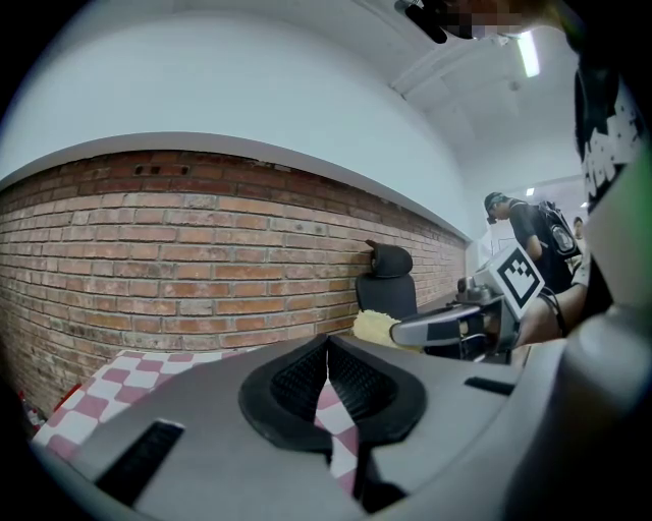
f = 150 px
depth at the brick wall at (203, 254)	41.8 cm
camera depth of the chair at (387, 281)	64.8 cm
depth reading for the spot at pixel (289, 153)	45.3 cm
the spot at pixel (455, 219) depth (from camera)	127.7 cm
the spot at pixel (429, 159) z distance from camera	103.2 cm
point-to-point distance the chair at (387, 281)–the brick wall at (203, 254)	71.3 cm
